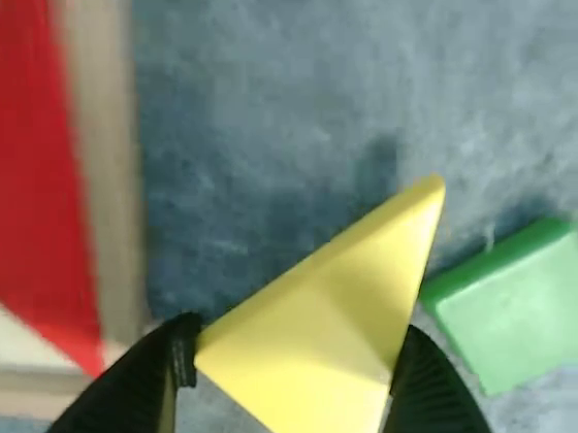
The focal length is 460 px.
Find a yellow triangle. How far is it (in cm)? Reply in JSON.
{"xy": [326, 335], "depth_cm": 10.5}
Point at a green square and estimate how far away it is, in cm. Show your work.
Location: (500, 314)
Edge pixels: (487, 246), (550, 370)
Size in pixels = √((550 − 487)² + (370 − 246)²) = 139 px
Real size ≈ 3.3 cm
Depth = focal length × real size ÷ size in pixels = 460 × 3.3 ÷ 139 = 10.9 cm
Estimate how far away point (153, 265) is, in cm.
11.9
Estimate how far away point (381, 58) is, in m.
0.10
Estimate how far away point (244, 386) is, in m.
0.11
